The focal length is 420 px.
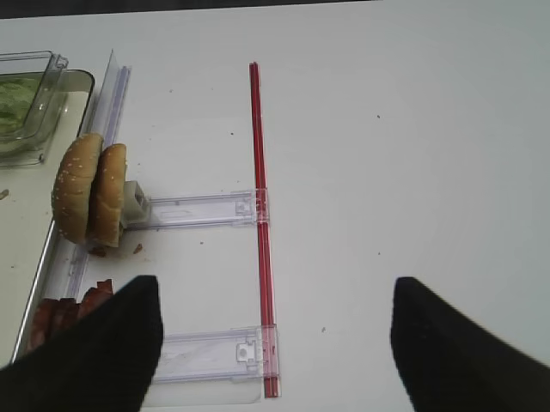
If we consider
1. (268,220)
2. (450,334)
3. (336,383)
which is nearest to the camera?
(450,334)

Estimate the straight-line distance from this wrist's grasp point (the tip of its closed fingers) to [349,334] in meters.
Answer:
0.23

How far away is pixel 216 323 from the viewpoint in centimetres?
34.1

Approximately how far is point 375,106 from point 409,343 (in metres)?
0.37

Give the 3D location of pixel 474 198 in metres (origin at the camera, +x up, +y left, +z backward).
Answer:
(-0.005, -0.174, -0.373)

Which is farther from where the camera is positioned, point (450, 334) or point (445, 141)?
point (445, 141)

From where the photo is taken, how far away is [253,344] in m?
0.33

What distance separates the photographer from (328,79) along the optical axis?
1.530 ft

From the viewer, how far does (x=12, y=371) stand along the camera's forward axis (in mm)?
72

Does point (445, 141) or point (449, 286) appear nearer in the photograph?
point (449, 286)

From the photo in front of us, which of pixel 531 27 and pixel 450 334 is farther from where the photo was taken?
pixel 531 27

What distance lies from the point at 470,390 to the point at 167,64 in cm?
49.0

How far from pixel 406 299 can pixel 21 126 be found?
1.329 ft

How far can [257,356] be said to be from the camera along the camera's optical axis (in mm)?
325

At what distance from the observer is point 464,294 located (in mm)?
333

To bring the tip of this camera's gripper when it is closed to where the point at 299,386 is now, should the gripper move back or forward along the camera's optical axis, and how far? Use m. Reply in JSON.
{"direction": "forward", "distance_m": 0.195}

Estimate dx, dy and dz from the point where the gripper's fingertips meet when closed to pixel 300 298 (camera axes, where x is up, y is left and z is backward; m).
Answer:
(-0.053, -0.019, -0.225)

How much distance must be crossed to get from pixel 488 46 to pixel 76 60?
48.2 cm

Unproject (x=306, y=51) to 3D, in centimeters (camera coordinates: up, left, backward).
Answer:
(16.7, -3.4, -49.4)

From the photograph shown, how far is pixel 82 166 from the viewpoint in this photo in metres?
0.31

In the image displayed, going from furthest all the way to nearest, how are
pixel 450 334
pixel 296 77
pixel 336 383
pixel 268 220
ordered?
1. pixel 296 77
2. pixel 268 220
3. pixel 336 383
4. pixel 450 334

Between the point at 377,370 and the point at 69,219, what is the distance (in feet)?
0.85

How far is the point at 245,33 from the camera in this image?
0.52 m

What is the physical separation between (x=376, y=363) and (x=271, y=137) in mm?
230

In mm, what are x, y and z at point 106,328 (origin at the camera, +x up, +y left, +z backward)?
(-28, 35, -87)

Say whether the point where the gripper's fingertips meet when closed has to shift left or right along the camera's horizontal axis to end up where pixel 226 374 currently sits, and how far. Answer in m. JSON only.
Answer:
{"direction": "left", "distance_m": 0.039}

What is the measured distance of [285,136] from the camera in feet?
1.40
